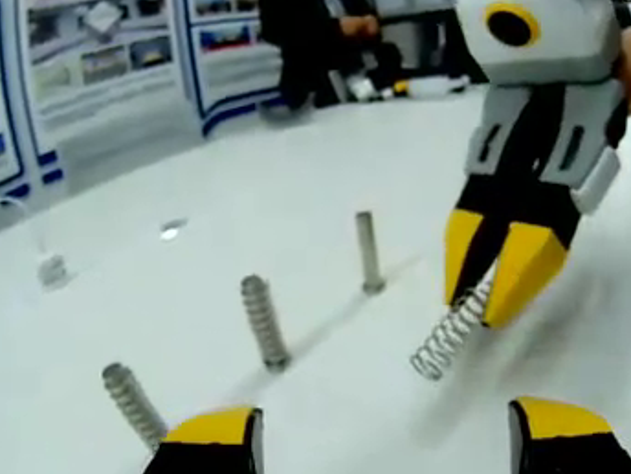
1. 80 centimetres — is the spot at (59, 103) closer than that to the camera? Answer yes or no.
no
